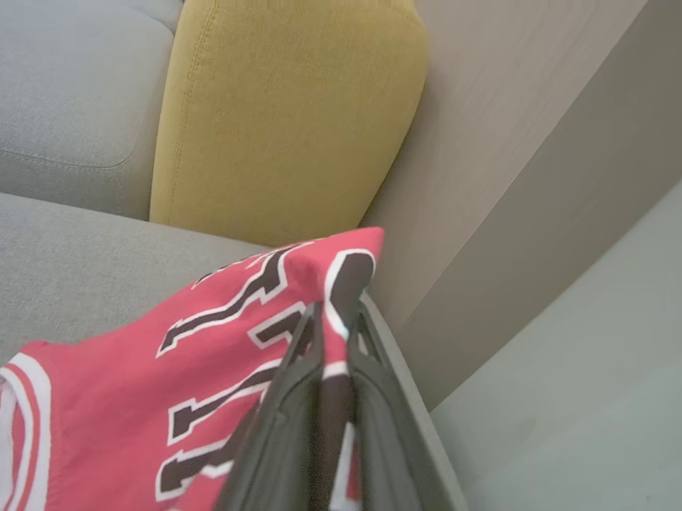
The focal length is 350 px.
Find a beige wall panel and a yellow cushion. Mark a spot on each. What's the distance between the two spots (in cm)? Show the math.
Beige wall panel: pixel (515, 177), depth ~ 33.2 cm
Yellow cushion: pixel (281, 113), depth ~ 39.9 cm
Gap across the image ~ 25.1 cm
Depth gap = 39.9 - 33.2 = 6.7 cm
Distance = sqrt(gap across the image**2 + depth gap**2) = sqrt(25.1**2 + 6.7**2) = 26.0 cm
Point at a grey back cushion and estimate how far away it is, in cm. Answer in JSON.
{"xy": [3, 93], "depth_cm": 45.2}
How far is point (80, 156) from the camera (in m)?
0.461
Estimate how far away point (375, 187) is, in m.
0.502
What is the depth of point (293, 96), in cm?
39.0
